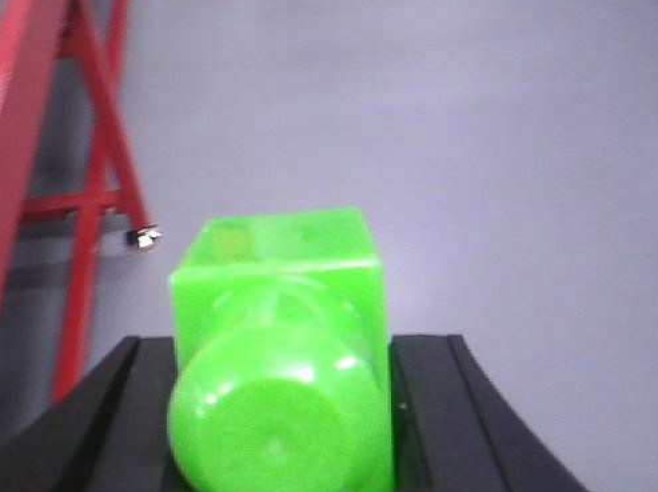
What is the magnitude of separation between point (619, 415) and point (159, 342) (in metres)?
1.369

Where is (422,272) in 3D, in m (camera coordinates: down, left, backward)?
(0.058, -0.206, -1.508)

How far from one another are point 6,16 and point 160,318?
78.2 centimetres

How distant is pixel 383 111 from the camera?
1.834 m

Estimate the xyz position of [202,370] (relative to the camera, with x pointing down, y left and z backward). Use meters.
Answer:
(0.017, 0.018, -0.094)

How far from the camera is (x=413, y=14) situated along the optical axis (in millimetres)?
2129

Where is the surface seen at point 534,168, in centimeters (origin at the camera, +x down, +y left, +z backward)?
(-19.7, -51.5, -171.6)

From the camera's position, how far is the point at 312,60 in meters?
1.971

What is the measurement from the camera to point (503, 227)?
159.6 centimetres

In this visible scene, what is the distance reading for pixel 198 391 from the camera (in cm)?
9.3

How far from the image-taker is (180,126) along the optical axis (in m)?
1.784

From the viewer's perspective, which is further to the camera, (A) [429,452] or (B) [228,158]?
(B) [228,158]

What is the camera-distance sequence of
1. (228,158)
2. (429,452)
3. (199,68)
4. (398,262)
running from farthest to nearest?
(199,68) > (228,158) > (398,262) > (429,452)

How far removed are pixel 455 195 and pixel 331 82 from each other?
0.530 metres

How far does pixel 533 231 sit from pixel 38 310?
112.2cm

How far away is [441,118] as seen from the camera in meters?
1.823

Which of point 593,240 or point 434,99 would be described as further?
point 434,99

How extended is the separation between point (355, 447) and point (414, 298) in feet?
4.541

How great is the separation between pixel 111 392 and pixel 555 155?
69.63 inches

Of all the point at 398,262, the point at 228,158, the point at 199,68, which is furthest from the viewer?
the point at 199,68

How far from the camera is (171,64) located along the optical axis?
1.957 m

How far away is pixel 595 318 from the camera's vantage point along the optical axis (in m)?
1.461
